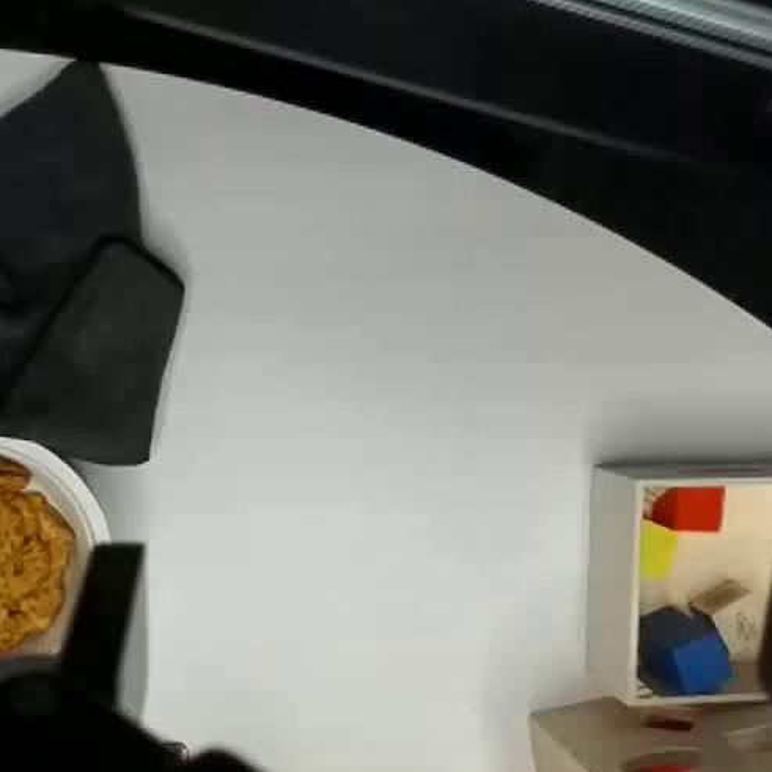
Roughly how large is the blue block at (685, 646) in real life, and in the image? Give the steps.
True span ≈ 4.9 cm
Endpoints: (685, 613), (685, 694)
Span in pixels = 694 - 613 = 81 px
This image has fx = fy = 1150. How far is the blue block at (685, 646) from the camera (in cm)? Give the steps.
Depth = focal length * true span / span in pixels = 1150 * 4.9 / 81 = 69.6 cm
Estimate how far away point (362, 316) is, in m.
0.69
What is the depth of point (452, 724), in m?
0.72
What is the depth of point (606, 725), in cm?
69.9
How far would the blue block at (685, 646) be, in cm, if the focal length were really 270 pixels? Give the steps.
Depth = focal length * true span / span in pixels = 270 * 4.9 / 81 = 16.3 cm
